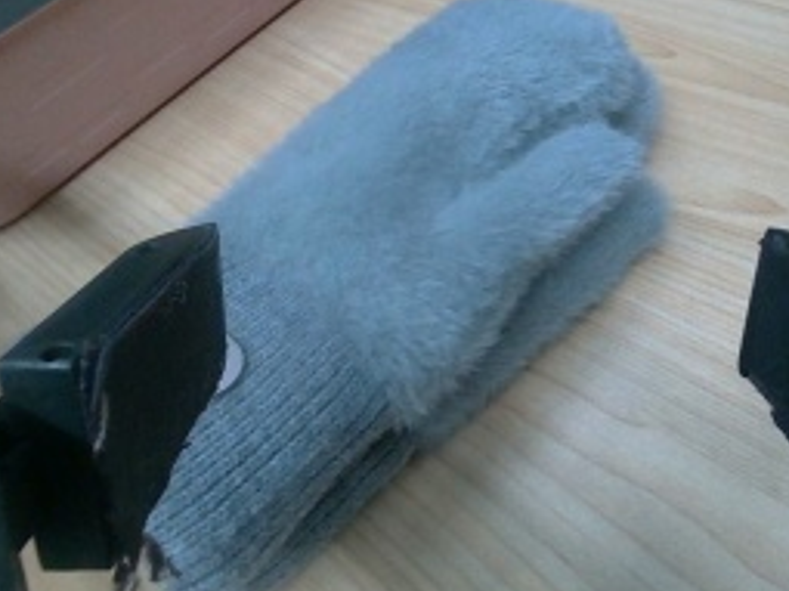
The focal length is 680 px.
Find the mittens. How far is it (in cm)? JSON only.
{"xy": [444, 249], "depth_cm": 19.0}
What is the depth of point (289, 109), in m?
0.311
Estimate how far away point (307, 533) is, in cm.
17.9
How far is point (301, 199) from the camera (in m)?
0.209
